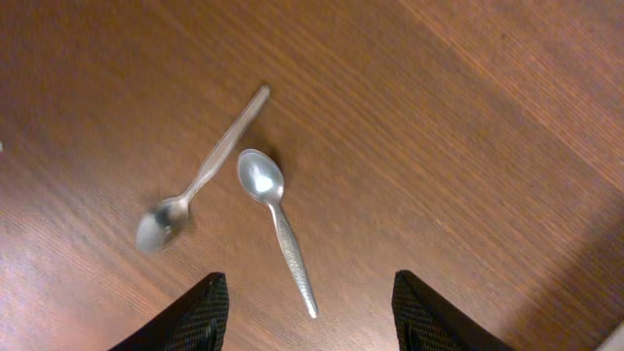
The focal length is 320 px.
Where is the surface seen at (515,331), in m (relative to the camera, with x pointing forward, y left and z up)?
(0.239, -0.155, -0.118)

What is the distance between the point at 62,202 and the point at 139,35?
5.20 inches

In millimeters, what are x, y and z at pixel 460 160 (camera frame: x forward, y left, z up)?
(225, -106, 12)

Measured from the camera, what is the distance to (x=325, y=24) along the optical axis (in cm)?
21.5

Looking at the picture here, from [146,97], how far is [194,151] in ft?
0.16

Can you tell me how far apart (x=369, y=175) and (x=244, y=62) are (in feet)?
0.39

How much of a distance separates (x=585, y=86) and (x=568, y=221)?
97 mm

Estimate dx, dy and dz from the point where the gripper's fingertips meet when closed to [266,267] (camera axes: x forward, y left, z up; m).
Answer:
(0.138, 0.033, -0.033)

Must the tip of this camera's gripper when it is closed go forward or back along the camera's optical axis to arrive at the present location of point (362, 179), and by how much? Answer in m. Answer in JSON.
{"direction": "forward", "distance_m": 0.131}

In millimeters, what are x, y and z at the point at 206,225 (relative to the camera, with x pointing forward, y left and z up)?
(230, 77, -36)

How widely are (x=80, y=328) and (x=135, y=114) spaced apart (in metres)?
0.17

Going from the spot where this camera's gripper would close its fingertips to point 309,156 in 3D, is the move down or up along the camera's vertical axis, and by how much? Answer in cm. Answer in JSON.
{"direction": "up", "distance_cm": 4.8}

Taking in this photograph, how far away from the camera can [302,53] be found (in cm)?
21.7

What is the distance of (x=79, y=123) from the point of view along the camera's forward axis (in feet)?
0.73

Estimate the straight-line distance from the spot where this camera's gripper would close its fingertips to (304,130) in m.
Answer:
0.14

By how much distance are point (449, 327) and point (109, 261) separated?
0.815 feet

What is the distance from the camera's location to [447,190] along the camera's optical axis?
0.23 m

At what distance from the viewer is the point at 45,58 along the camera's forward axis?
8.54 inches

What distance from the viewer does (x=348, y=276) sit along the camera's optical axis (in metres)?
0.23

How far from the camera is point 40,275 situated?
0.765 feet

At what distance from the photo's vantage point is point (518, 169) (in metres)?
0.23

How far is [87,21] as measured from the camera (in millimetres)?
215
